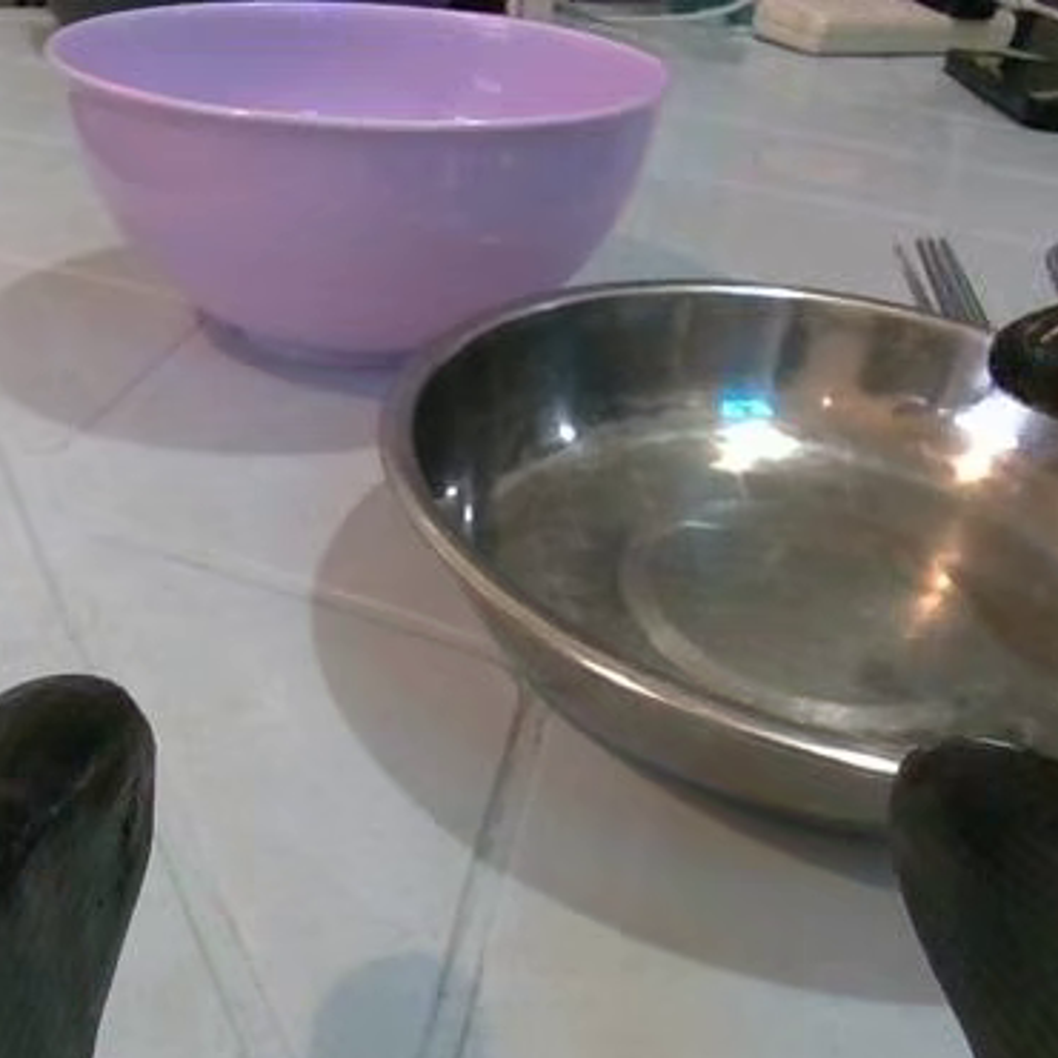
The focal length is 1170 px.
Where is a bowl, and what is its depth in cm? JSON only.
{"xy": [353, 178], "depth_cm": 22.3}
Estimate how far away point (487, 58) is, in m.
0.32
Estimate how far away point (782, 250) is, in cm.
38.5
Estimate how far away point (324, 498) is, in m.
0.23
